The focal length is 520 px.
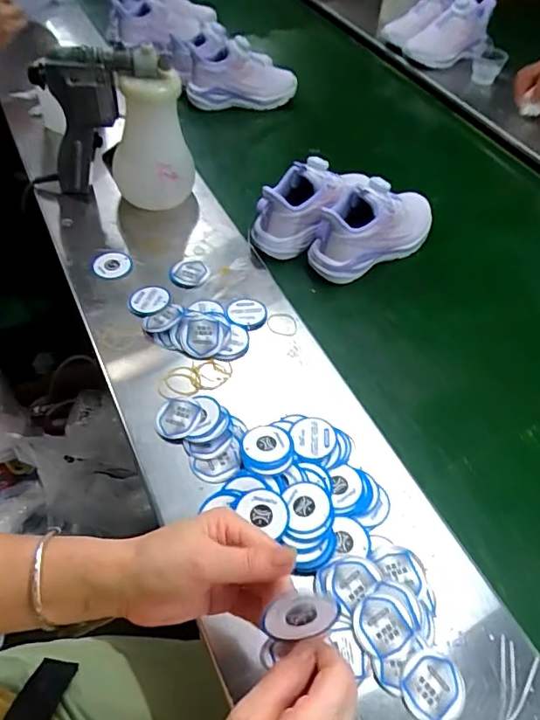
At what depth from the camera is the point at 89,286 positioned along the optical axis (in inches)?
23.30

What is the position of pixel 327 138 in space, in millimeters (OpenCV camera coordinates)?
(101, -392, 914)

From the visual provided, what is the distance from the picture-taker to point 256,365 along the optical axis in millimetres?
568

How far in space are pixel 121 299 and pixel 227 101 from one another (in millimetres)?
451

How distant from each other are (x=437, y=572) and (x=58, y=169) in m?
0.72

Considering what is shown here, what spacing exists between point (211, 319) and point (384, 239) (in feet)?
0.84

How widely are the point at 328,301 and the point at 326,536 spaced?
33.4cm

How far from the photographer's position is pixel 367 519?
470 millimetres

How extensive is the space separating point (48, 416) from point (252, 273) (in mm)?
565

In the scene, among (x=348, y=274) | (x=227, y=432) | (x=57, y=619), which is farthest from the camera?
(x=348, y=274)

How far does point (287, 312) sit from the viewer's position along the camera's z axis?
621 millimetres

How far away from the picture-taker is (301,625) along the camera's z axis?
12.43 inches

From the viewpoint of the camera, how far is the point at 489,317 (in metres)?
0.69

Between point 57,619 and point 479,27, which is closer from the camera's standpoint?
point 57,619

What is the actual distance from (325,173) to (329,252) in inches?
3.99

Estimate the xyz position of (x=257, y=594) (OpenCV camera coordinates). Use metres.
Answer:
(-0.009, 0.162, 0.356)

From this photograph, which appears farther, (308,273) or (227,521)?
(308,273)

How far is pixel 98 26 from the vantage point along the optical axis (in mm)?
944

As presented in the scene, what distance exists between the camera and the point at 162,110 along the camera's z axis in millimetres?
608

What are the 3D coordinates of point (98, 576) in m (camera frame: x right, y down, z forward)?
(-0.107, 0.135, 0.322)

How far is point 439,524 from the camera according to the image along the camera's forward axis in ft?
1.57

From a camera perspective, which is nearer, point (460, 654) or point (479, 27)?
point (460, 654)

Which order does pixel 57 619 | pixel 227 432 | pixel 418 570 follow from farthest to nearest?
pixel 227 432 > pixel 418 570 > pixel 57 619
